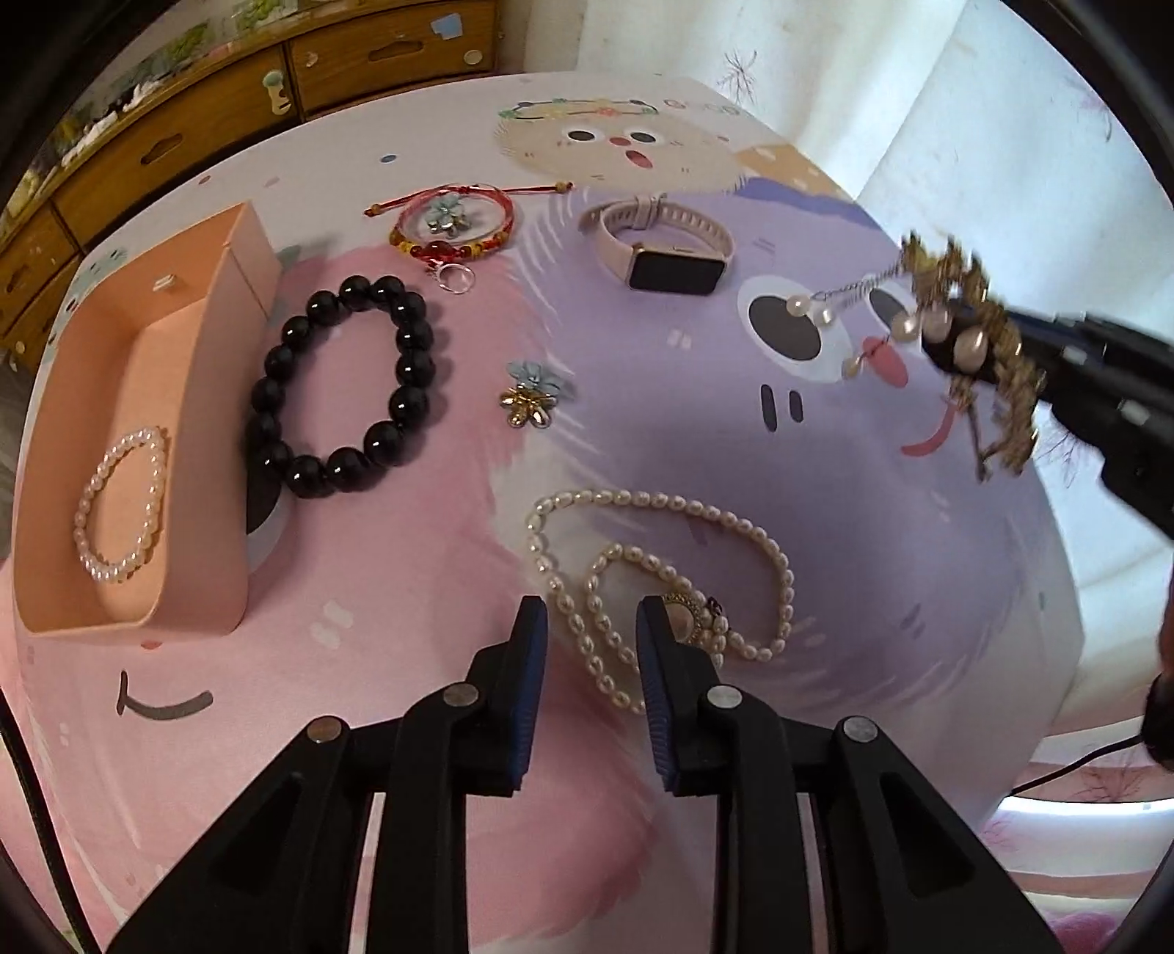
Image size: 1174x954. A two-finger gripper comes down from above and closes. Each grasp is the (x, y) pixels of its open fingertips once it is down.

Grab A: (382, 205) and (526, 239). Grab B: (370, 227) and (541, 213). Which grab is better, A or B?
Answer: B

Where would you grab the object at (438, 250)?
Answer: [[374, 233], [534, 222]]

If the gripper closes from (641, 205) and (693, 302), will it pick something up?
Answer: Yes

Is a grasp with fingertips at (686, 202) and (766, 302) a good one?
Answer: No

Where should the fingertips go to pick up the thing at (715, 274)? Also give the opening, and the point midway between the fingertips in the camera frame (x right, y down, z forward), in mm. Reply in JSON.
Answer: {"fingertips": [[563, 219], [739, 278]], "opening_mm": 90, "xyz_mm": [32, -121, 190]}

